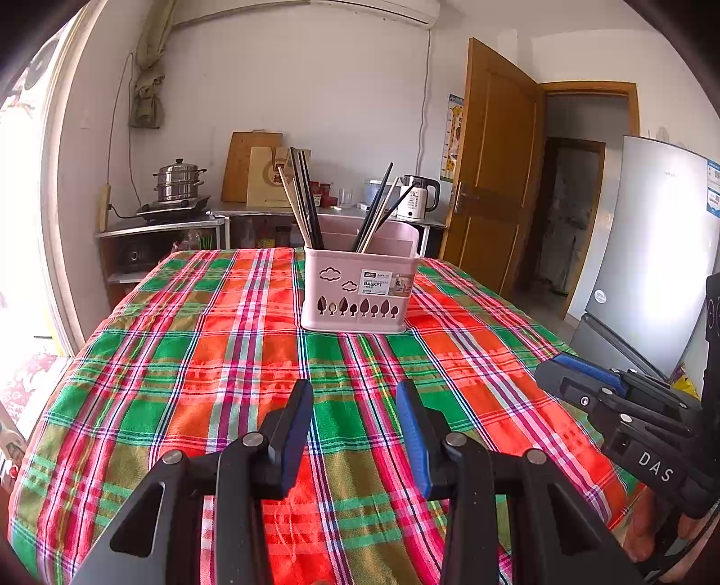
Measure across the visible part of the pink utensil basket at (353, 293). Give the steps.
Actual size ~ 13.8 cm
Edge pixels: (305, 272), (413, 279)
Apparent size = sqrt((413 - 305)**2 + (279 - 272)**2) = 108 px
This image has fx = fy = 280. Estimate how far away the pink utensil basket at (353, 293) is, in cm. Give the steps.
Depth = focal length * actual size / apparent size = 280 * 13.8 / 108 = 35.8 cm
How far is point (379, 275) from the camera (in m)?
0.342
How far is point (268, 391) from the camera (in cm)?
25.4
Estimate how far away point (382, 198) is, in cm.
34.2
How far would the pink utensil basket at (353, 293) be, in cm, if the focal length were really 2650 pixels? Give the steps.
Depth = focal length * actual size / apparent size = 2650 * 13.8 / 108 = 338.6 cm
